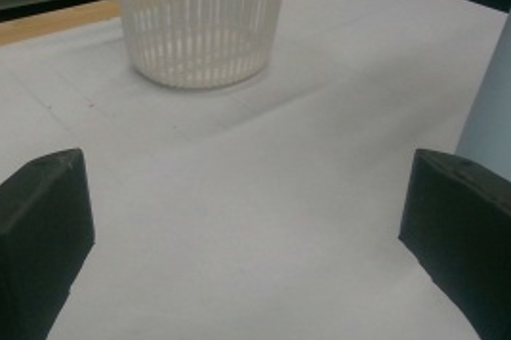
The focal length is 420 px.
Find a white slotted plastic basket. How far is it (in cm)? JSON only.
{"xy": [201, 14], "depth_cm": 28.8}
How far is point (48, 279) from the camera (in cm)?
8.0
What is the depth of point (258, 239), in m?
0.230
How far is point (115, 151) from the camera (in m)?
0.275
